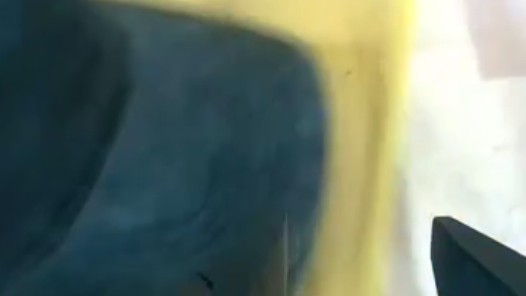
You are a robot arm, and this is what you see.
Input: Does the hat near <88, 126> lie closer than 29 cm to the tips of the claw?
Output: yes
